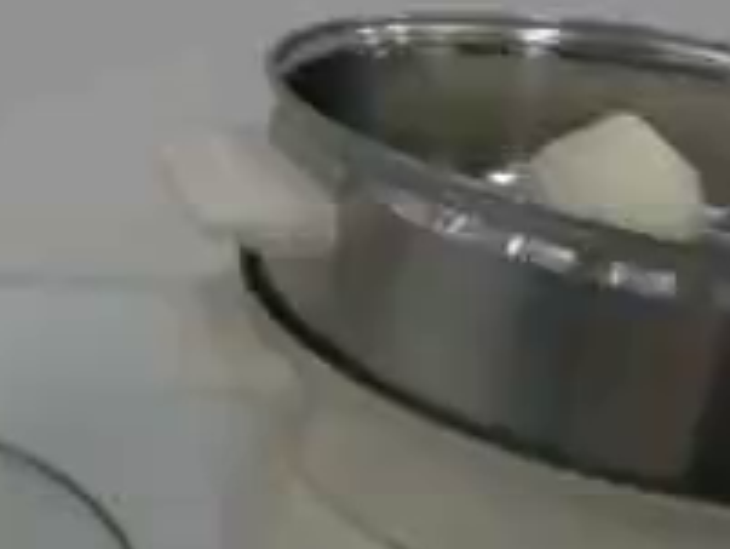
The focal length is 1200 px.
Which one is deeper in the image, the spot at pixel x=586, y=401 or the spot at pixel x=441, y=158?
the spot at pixel x=441, y=158
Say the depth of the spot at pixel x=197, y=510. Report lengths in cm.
approximately 56 cm
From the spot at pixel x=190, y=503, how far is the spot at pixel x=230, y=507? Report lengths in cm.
approximately 2 cm
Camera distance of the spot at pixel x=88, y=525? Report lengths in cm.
approximately 53 cm
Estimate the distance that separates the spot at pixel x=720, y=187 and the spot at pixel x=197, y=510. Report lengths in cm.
approximately 27 cm
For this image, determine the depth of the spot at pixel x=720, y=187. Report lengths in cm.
approximately 56 cm
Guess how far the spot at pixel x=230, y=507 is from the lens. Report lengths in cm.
approximately 56 cm
